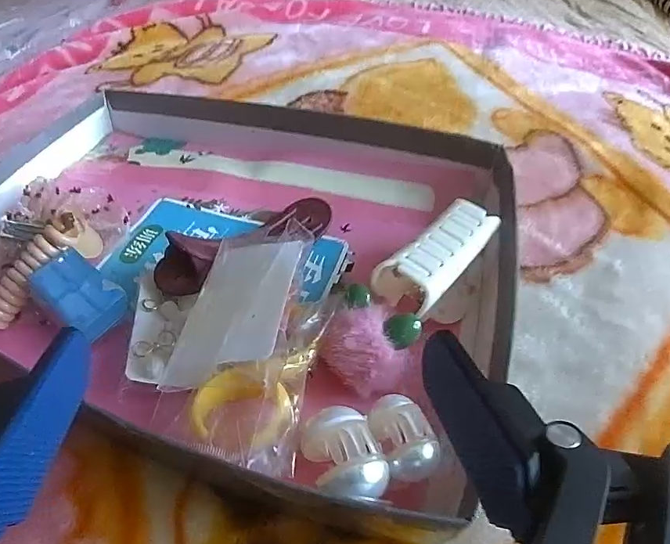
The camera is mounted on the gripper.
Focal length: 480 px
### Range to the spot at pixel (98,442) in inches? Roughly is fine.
7 inches

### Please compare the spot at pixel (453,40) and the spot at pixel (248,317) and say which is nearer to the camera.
the spot at pixel (248,317)

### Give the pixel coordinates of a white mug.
I can't find the white mug in this picture.

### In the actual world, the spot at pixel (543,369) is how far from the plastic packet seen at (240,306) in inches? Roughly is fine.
6 inches

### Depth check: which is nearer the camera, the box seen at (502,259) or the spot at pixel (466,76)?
the box seen at (502,259)

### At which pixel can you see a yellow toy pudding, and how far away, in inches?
I can't tell, because I don't see any yellow toy pudding.

